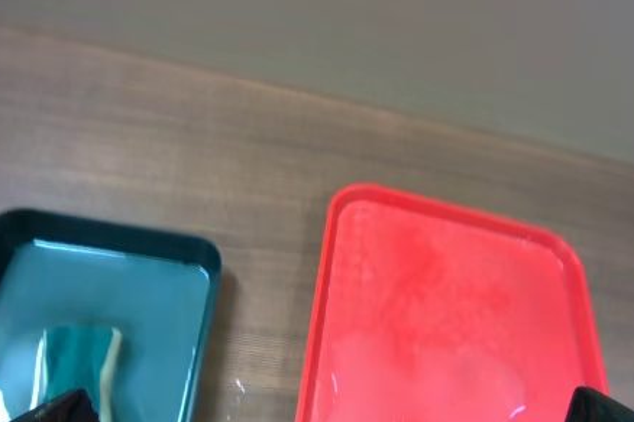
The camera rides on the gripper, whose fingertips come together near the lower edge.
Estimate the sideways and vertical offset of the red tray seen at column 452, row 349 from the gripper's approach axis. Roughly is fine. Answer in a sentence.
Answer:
Shift 115 millimetres right and 213 millimetres down.
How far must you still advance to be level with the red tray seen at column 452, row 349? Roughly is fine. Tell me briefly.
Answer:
291 millimetres along the approach axis.
